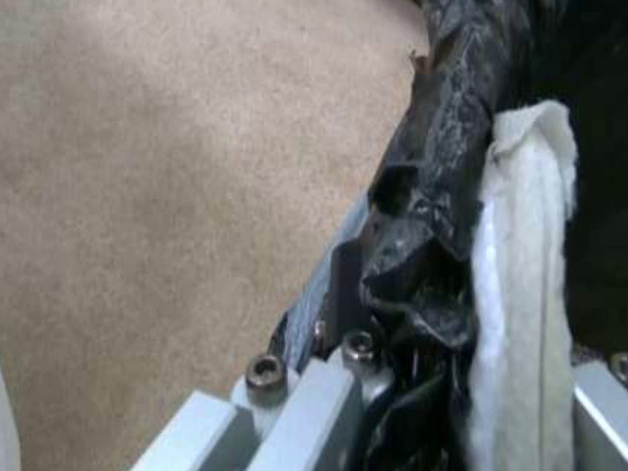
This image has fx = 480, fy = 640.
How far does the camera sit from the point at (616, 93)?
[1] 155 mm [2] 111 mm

[1] 155 mm

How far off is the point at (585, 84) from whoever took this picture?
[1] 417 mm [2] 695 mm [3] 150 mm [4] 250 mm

[3] 150 mm

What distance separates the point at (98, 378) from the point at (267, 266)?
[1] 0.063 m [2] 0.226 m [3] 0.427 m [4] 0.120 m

[2] 0.226 m

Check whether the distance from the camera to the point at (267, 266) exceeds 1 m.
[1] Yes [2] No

[2] No

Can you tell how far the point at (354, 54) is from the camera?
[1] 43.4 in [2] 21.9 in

[1] 43.4 in

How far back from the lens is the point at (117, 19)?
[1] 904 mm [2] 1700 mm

[1] 904 mm

